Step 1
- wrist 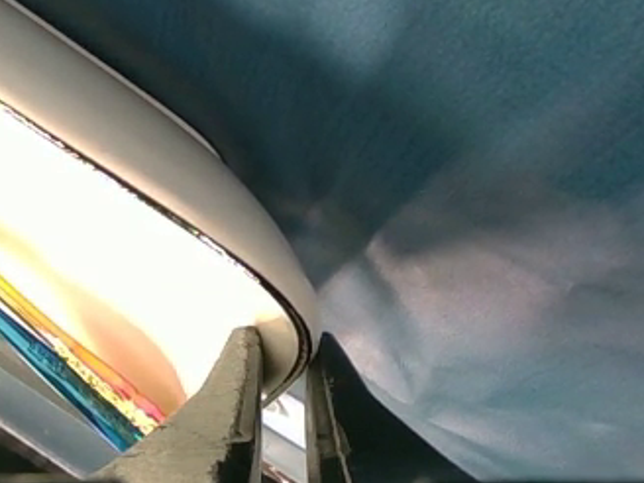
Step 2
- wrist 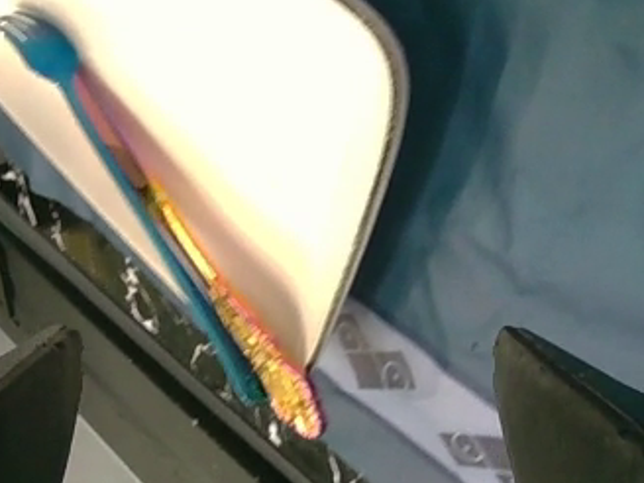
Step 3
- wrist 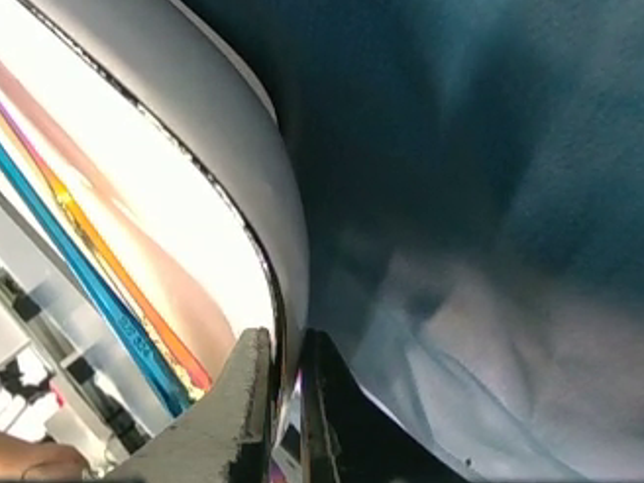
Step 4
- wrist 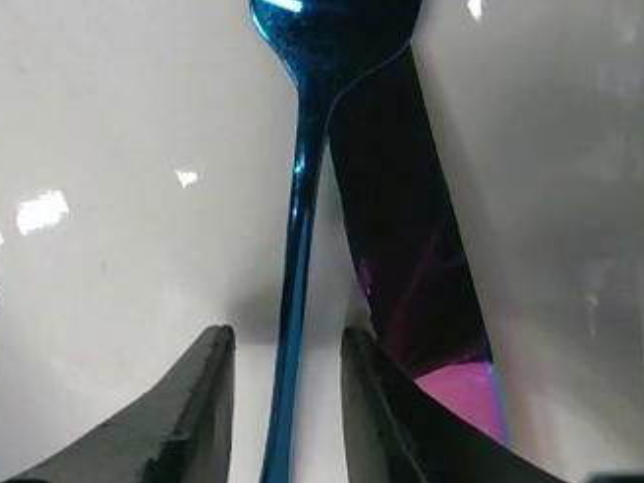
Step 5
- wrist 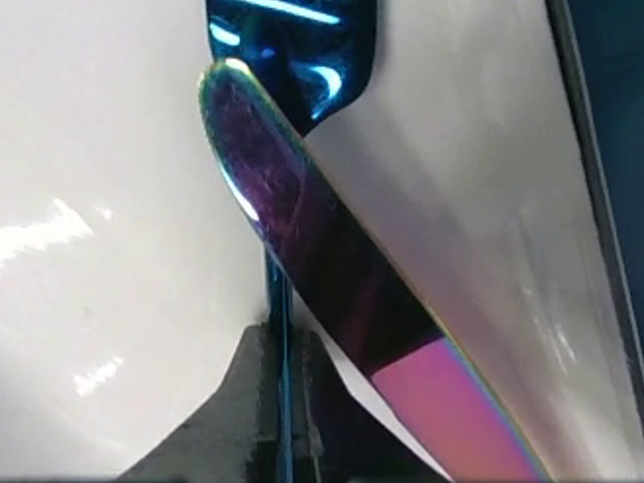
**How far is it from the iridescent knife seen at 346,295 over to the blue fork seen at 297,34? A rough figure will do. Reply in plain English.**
Between the iridescent knife seen at 346,295 and the blue fork seen at 297,34, the distance is 0.04 metres.

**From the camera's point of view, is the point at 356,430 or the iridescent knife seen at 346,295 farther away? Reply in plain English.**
Given the iridescent knife seen at 346,295 and the point at 356,430, the farther one from the lens is the iridescent knife seen at 346,295.

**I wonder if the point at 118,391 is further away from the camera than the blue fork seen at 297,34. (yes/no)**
yes

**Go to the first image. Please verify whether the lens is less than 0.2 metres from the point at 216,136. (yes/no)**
yes

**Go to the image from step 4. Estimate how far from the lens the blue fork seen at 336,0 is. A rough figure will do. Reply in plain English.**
From the lens, the blue fork seen at 336,0 is about 0.11 metres away.

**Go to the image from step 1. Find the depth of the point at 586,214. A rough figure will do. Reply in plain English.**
The camera's distance to the point at 586,214 comes out to 0.11 metres.

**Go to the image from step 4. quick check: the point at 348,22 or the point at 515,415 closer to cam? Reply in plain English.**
Of the point at 348,22 and the point at 515,415, the camera is closer to the point at 348,22.

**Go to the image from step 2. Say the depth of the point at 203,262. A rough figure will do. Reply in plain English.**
Seen from the camera, the point at 203,262 lies at a depth of 0.29 metres.

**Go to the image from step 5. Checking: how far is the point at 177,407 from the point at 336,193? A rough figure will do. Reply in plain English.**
The estimated distance from the point at 336,193 to the point at 177,407 is 0.07 metres.

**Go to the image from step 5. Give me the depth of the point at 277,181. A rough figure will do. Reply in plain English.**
The point at 277,181 appears at a camera distance of 0.11 metres.

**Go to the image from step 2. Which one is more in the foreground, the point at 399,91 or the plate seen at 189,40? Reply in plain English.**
When the point at 399,91 and the plate seen at 189,40 are compared by distance to the camera, the closer is the point at 399,91.

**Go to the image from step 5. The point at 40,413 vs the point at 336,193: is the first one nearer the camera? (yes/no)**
no

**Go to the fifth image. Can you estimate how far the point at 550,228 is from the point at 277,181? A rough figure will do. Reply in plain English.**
The segment joining the point at 277,181 and the point at 550,228 has a length of 0.05 metres.

